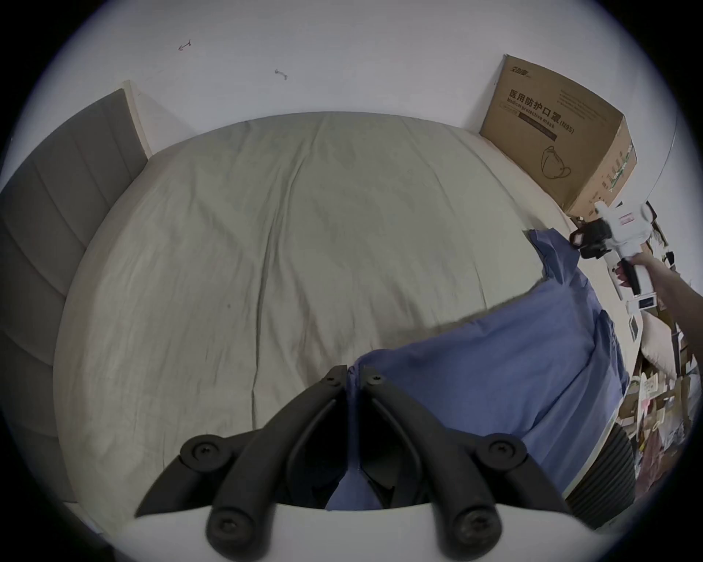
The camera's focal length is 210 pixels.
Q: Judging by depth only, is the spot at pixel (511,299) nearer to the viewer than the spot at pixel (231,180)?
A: yes
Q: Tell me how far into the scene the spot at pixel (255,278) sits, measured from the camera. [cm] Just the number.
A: 21.4
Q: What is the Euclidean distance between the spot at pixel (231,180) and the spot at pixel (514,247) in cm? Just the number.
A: 51.9
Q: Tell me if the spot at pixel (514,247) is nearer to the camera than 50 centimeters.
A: yes
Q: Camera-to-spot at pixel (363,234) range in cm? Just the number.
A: 25.9
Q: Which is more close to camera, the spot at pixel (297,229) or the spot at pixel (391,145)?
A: spot at pixel (297,229)
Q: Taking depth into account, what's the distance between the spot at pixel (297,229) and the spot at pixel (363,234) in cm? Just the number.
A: 8.5
